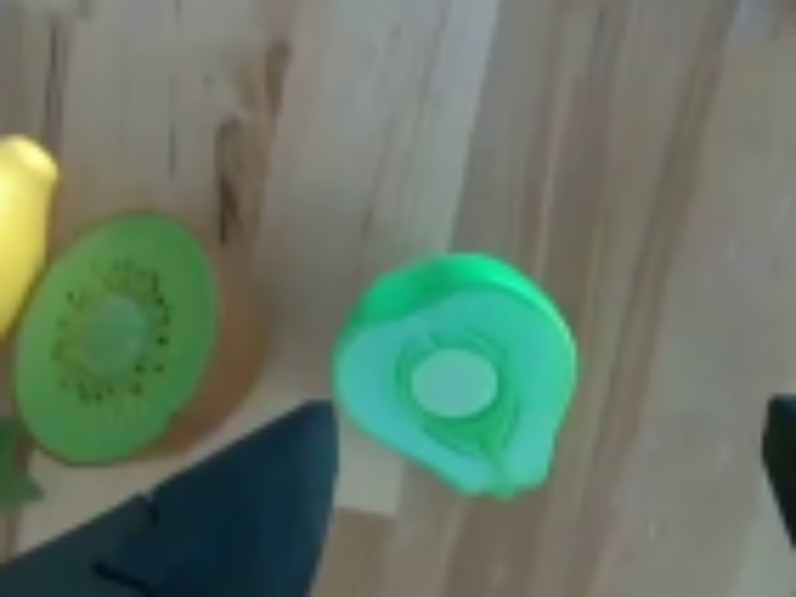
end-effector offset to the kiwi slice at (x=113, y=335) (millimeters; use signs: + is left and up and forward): (80, 2, 26)
